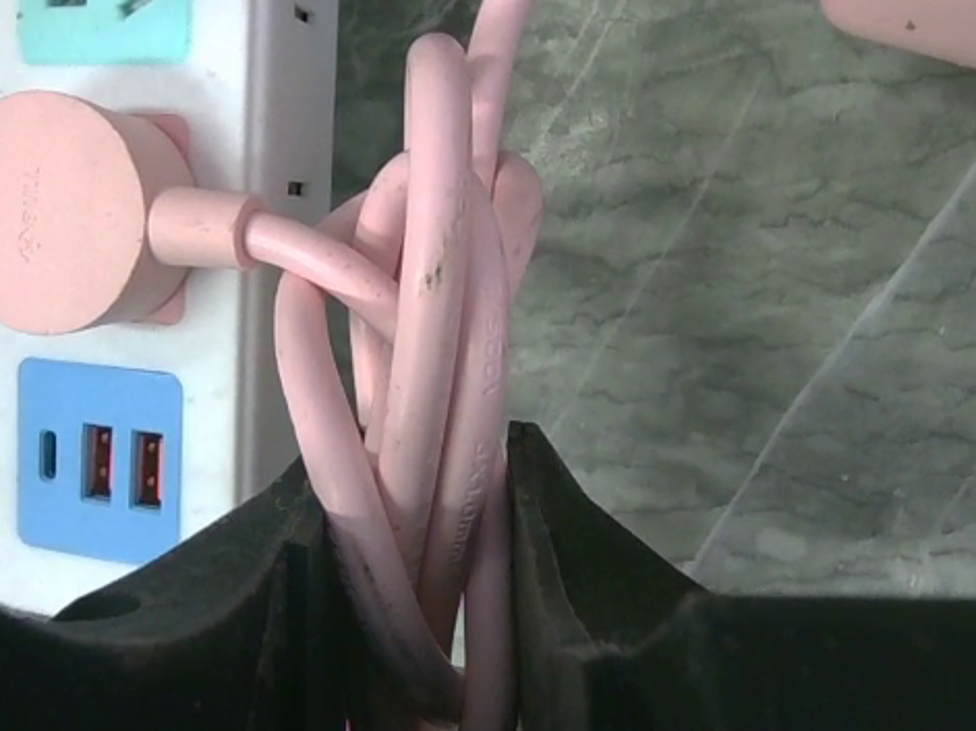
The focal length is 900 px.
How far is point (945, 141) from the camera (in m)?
0.167
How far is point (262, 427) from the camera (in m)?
0.151
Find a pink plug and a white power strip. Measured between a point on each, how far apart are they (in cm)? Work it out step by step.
Pink plug: pixel (81, 224), depth ≈ 13.1 cm
White power strip: pixel (247, 90), depth ≈ 14.0 cm
Offset across the image ≈ 3.1 cm
Depth offset = 14.0 - 13.1 = 0.9 cm
Straight-line distance = sqrt(offset across the image^2 + depth offset^2) = sqrt(3.1^2 + 0.9^2) = 3.2 cm
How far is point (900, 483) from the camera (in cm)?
17.6
